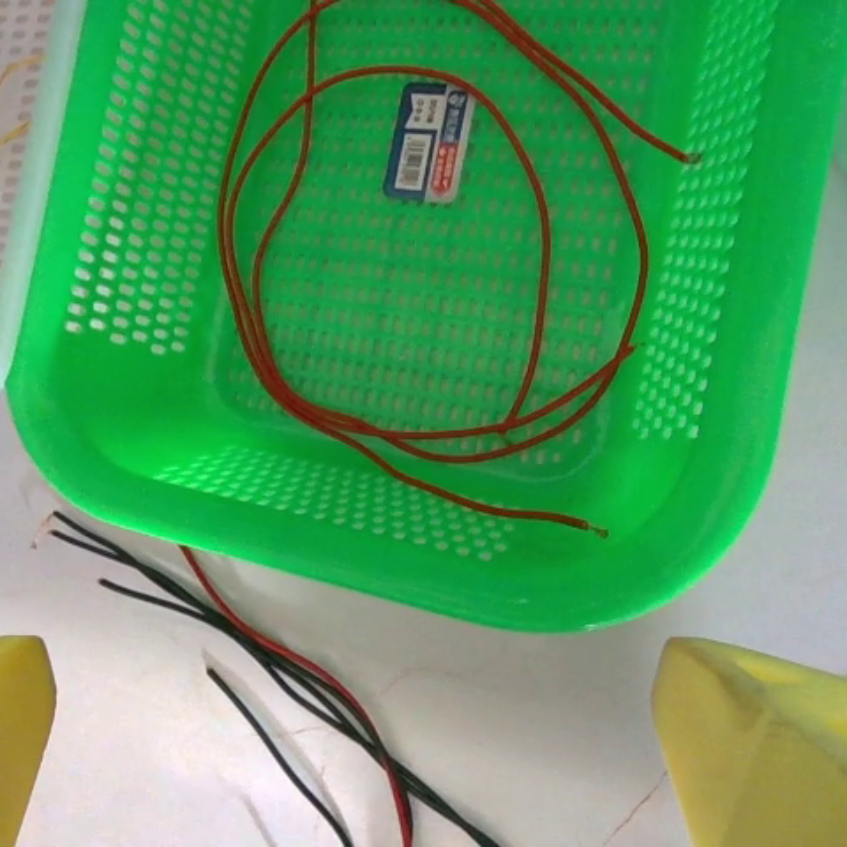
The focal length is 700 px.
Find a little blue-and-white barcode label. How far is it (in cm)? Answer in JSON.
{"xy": [436, 110], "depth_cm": 31.5}
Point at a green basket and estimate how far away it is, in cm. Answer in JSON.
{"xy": [401, 300], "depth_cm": 31.8}
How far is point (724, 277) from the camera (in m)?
0.21
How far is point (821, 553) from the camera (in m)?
0.26
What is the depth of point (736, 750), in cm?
7.6
